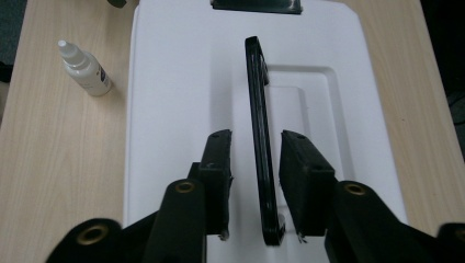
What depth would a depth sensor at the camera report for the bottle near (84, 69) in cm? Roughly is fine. 24 centimeters
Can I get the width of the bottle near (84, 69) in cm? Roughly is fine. 3 centimeters
